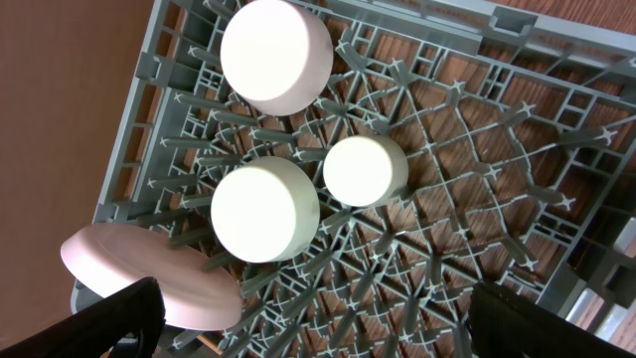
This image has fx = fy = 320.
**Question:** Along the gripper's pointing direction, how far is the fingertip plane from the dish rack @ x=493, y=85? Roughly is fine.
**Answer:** 26cm.

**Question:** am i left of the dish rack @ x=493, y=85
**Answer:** Yes.

